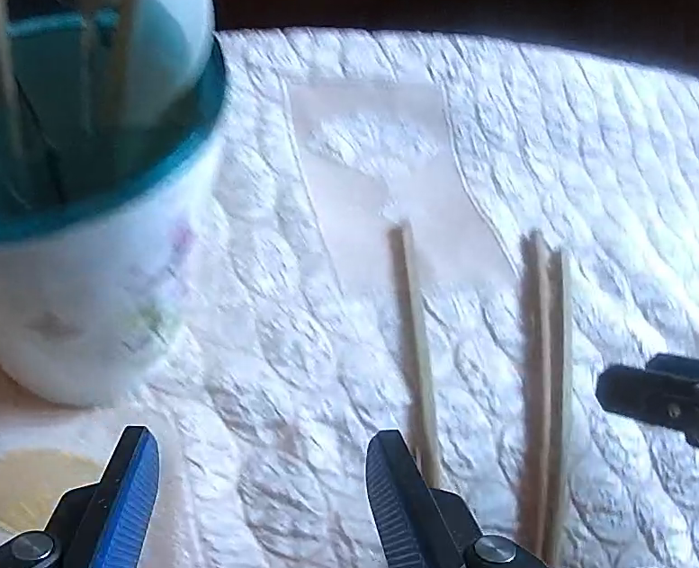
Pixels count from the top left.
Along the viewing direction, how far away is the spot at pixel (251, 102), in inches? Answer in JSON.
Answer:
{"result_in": 11.2}
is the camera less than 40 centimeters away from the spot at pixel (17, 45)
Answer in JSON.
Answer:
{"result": true}
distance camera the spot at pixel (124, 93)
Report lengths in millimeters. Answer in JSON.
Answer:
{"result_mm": 163}
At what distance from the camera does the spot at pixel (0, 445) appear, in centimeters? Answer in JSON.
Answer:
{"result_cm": 17.6}
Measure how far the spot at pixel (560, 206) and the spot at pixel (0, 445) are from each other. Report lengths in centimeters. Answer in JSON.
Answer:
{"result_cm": 32.4}
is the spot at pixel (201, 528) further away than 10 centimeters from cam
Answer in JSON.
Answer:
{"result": true}
